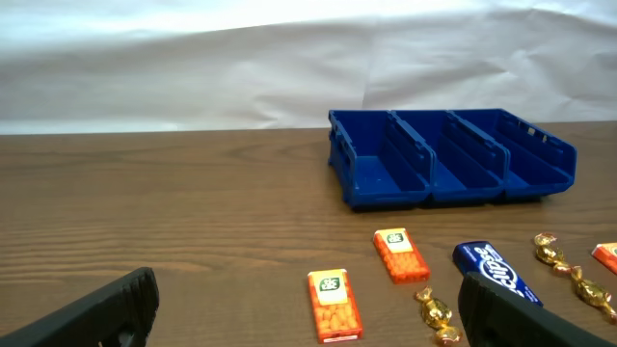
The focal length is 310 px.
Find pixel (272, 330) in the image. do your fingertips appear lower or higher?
In the image, the fingertips appear higher than pixel (272, 330).
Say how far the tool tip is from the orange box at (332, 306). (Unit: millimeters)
Looks like 197 mm.
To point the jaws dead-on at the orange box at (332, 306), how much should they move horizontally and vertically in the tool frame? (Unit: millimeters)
Shift 19 mm to the right and 152 mm down.
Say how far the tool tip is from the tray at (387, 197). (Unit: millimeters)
Looks like 306 mm.
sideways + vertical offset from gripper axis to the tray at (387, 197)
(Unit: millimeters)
To line the gripper up with the tray at (387, 197) in its own frame, it should move 88 mm to the right and 122 mm down.
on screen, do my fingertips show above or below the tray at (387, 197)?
In the image, the fingertips are below the tray at (387, 197).
